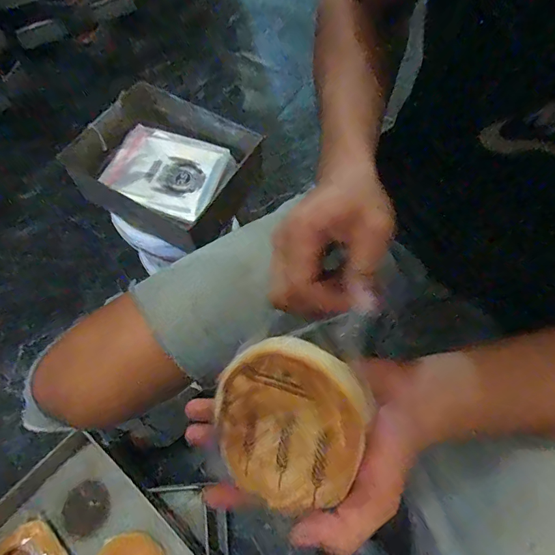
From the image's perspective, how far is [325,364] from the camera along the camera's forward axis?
24.6 centimetres

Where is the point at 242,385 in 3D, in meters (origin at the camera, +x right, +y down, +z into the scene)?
(-0.022, 0.070, 0.253)

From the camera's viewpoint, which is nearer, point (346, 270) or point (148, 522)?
point (346, 270)

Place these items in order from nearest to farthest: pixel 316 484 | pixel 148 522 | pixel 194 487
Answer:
1. pixel 316 484
2. pixel 148 522
3. pixel 194 487

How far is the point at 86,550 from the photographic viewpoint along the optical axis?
0.59 meters

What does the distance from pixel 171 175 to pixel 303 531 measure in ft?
1.88

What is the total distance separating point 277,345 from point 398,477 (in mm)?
106

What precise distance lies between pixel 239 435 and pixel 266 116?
0.52m

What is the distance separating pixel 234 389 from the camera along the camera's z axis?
0.26m

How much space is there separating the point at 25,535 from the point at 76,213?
23.27 inches

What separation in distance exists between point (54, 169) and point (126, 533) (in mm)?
648

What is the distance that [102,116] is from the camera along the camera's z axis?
0.64 meters

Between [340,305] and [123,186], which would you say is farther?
[123,186]

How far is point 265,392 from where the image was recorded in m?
0.25

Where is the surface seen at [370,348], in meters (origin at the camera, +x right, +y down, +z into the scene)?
(0.070, 0.053, 0.292)

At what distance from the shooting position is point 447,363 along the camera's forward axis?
0.30 m

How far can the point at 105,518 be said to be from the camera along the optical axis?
61.4cm

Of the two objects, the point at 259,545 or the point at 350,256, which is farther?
the point at 259,545

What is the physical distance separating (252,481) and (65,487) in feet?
1.76

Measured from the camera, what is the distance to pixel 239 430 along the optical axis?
0.25 meters

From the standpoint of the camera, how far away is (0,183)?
2.231 ft

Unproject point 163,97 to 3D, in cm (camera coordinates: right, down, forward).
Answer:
(-19.4, -30.8, 67.0)

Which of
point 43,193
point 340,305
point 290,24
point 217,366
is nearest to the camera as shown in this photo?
point 340,305
